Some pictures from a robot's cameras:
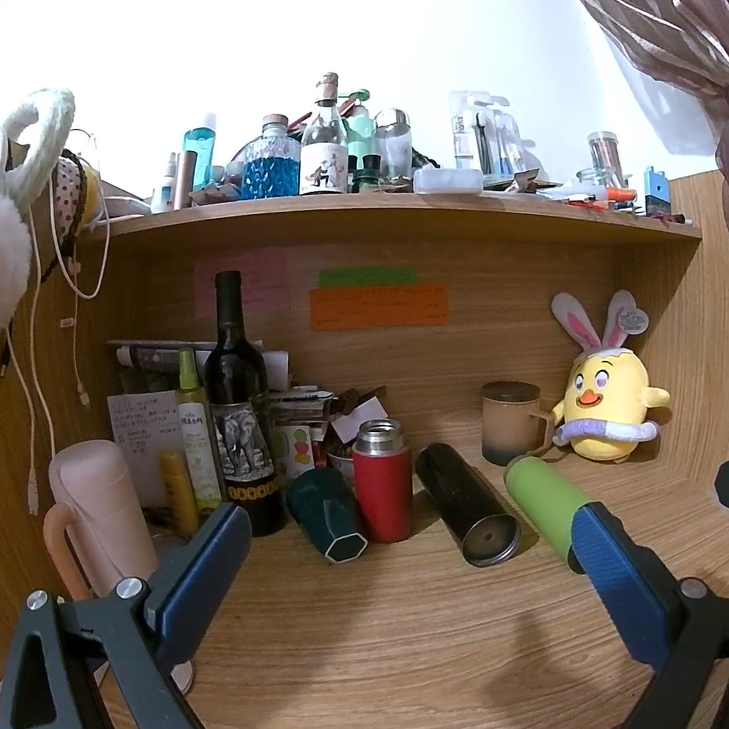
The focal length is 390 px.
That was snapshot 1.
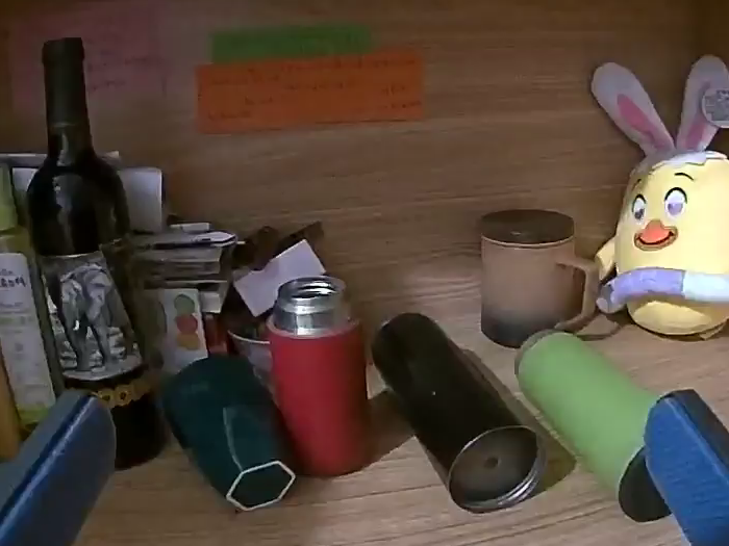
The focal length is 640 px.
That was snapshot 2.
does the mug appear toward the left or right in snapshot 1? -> right
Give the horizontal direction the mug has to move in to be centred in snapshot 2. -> left
